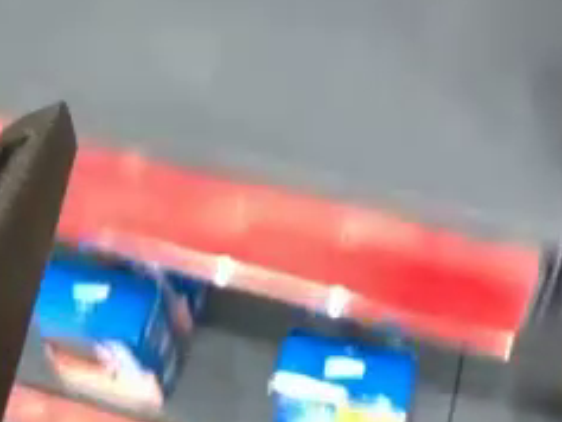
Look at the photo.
[request] how far between the point at (435, 124) and the point at (221, 50)
(Unit: cm)
[reply] 10.2 centimeters.
[request] If I'm looking through this camera, how far away is the point at (126, 311), in cm?
[reply] 60.4 centimeters.
[request] Which one is closer up, the point at (148, 292) or the point at (544, 311)?
[reply] The point at (544, 311).
[request] Tell me the distance between the point at (148, 292) and the point at (126, 311). (Unit: cm)
[reply] 2.2 centimeters.
[request] Find the distance between the point at (221, 50) and the camera. (Unit: cm)
[reply] 35.0 centimeters.
